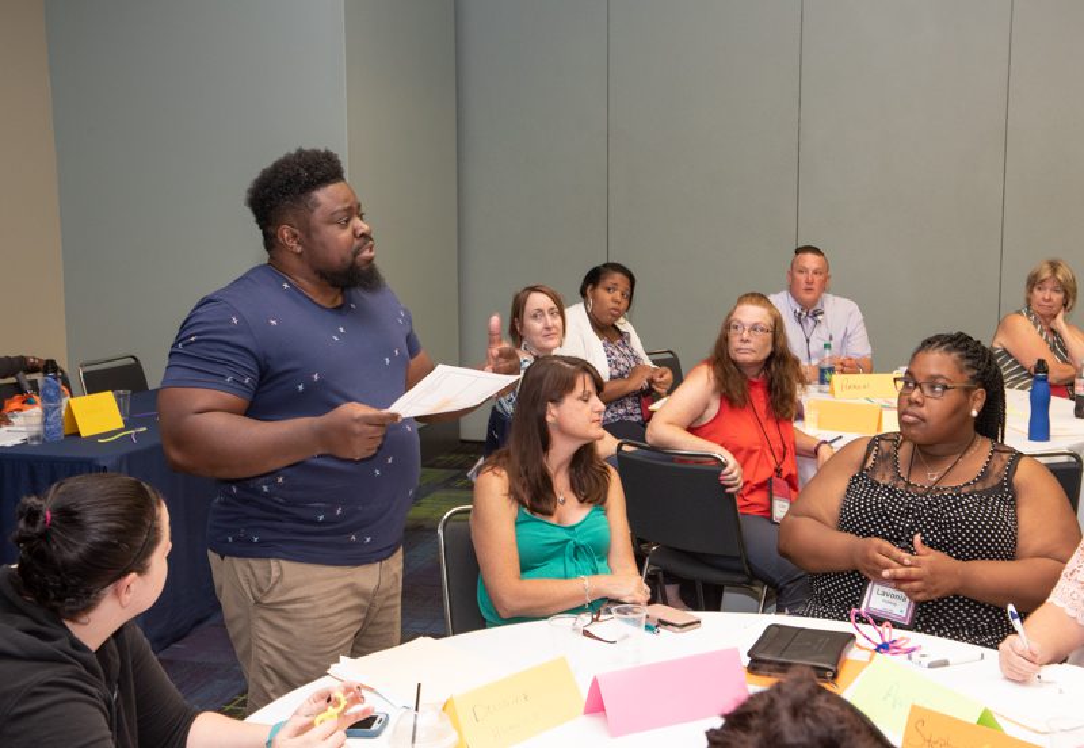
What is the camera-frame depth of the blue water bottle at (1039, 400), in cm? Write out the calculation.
Edges: (1040, 359), (1039, 442)
Real size across the view: about 32.2 cm
Size in pixels = sqrt((1040 - 1039)^2 + (442 - 359)^2) = 83 px
Focal length: about 1030 px
Depth = focal length * real size / size in pixels = 1030 * 32.2 / 83 = 399.6 cm
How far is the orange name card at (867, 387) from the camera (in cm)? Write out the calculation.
Edges: (829, 388), (896, 387)
Real size across the view: about 30.4 cm
Size in pixels = sqrt((896 - 829)^2 + (388 - 387)^2) = 67 px
Depth = focal length * real size / size in pixels = 1030 * 30.4 / 67 = 467.3 cm
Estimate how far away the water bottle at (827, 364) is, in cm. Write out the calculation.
Edges: (827, 340), (826, 386)
Real size across the view: about 23.7 cm
Size in pixels = sqrt((827 - 826)^2 + (386 - 340)^2) = 46 px
Depth = focal length * real size / size in pixels = 1030 * 23.7 / 46 = 530.7 cm
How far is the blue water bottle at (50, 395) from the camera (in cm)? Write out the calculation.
Edges: (52, 360), (52, 442)
Real size across the view: about 32.8 cm
Size in pixels = 442 - 360 = 82 px
Depth = focal length * real size / size in pixels = 1030 * 32.8 / 82 = 412.0 cm
